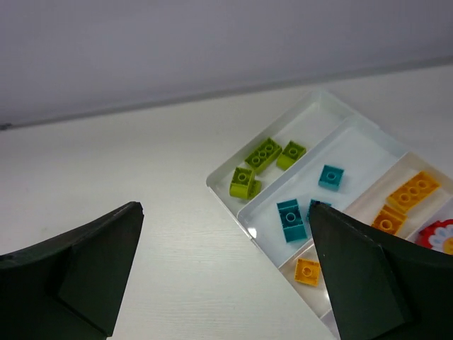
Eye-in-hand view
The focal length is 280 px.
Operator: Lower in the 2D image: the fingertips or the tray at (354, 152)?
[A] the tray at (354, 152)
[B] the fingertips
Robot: [B] the fingertips
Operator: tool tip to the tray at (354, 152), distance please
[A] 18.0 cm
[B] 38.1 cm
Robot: [B] 38.1 cm
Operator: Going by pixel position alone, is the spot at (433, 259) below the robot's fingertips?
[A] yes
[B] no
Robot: [A] yes
